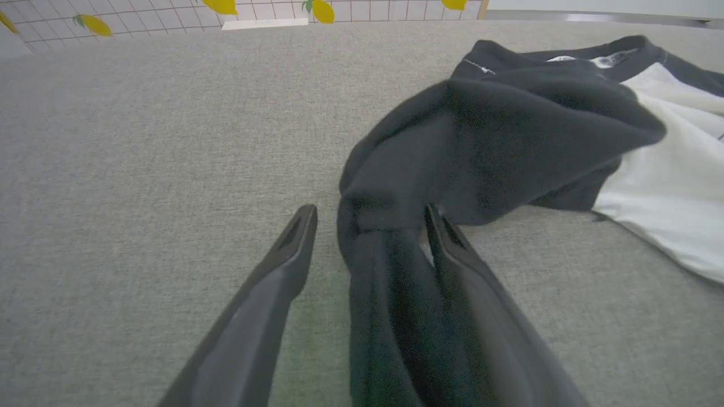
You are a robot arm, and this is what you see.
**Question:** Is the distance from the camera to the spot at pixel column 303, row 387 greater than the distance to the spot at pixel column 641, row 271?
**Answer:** no

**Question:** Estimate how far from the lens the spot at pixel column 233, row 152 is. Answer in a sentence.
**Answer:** The depth of the spot at pixel column 233, row 152 is 170 mm.

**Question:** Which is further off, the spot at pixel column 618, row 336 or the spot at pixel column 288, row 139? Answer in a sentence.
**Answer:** In this photo, of the spot at pixel column 618, row 336 and the spot at pixel column 288, row 139, the more distant one is the spot at pixel column 288, row 139.

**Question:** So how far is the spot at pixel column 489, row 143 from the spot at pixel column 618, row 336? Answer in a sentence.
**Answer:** distance from the spot at pixel column 489, row 143 to the spot at pixel column 618, row 336 is roughly 103 mm

